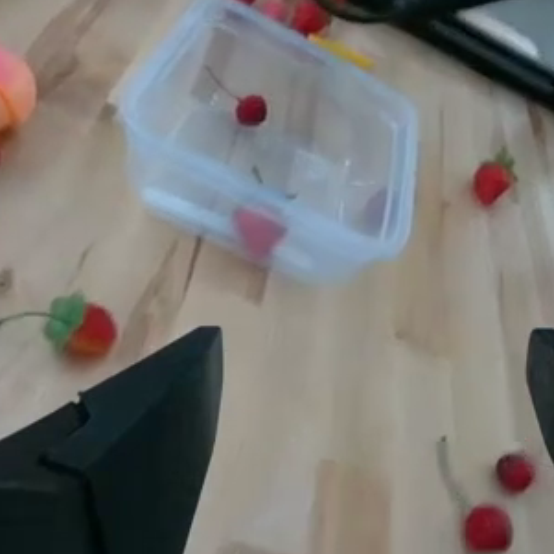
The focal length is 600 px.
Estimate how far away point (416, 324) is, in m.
0.395
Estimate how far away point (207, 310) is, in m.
0.327
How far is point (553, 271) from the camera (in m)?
0.510
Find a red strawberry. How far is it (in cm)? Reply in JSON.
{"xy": [258, 230], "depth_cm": 33.2}
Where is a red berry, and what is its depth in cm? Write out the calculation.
Location: (488, 529)
Opposite edges: (464, 528), (510, 528)
Span in the image = 510 - 464 = 46 px
True span ≈ 2.3 cm
Depth = focal length · true span / span in the image = 600 · 2.3 / 46 = 30.0 cm
